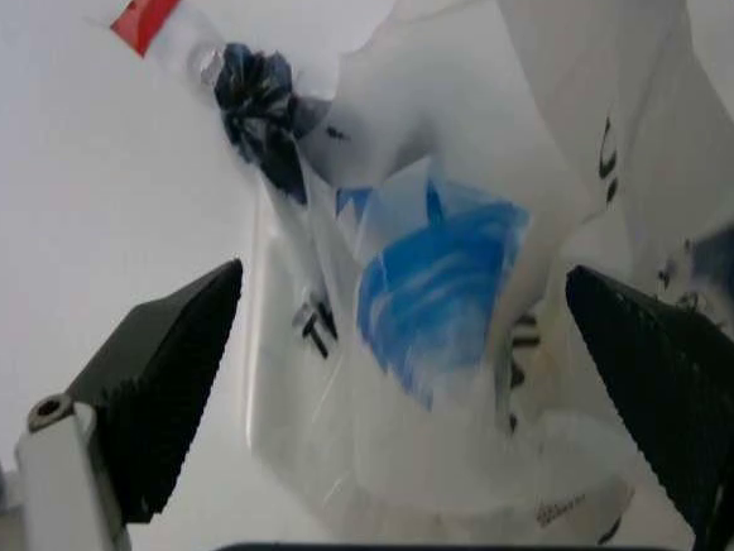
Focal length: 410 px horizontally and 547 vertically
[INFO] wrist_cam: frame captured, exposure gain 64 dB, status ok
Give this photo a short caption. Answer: Printed plastic bag between gripper fingers
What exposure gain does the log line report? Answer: The log line reports an exposure gain of 64 dB.
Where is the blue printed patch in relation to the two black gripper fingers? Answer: The blue printed patch is between the two black gripper fingers.
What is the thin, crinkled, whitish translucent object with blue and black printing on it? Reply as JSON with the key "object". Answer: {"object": "plastic bag"}
Where along the depth axis is pixel (269,188), counting from the camera? Answer: Pixel (269,188) sits 30.5 centimetres from the camera.
